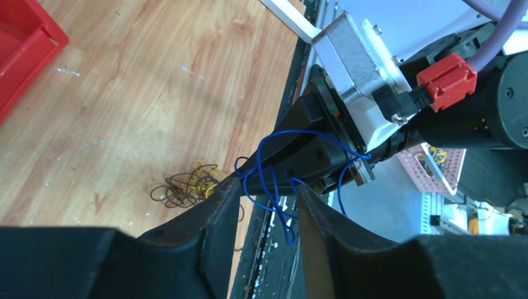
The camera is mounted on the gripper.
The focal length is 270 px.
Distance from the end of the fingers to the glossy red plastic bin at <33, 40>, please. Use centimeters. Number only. 29.1
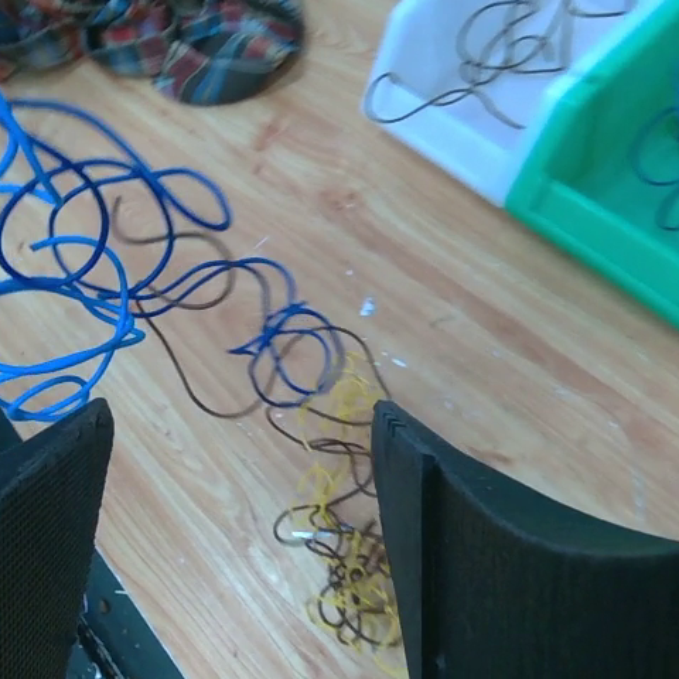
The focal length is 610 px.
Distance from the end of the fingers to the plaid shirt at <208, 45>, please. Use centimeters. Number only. 42.9
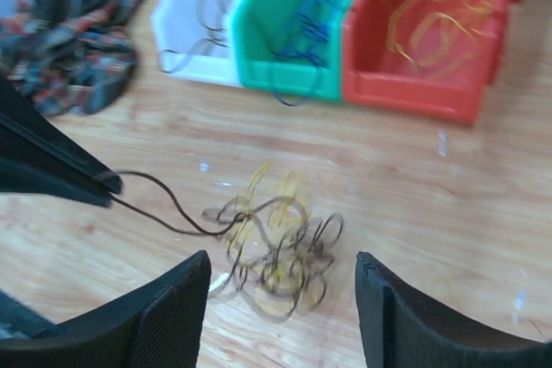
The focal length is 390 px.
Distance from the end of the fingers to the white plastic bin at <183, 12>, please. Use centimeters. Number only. 42.1
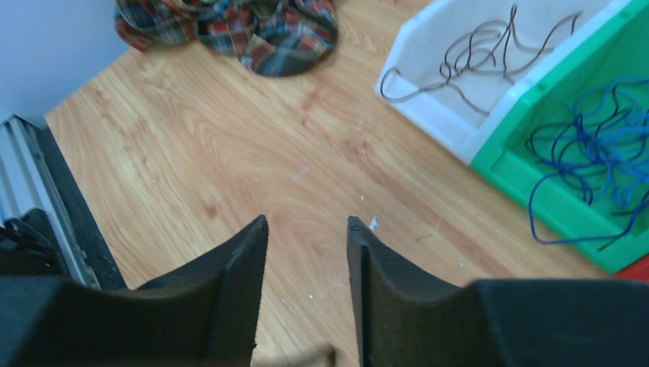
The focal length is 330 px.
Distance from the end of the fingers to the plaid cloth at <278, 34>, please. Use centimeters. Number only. 34.0
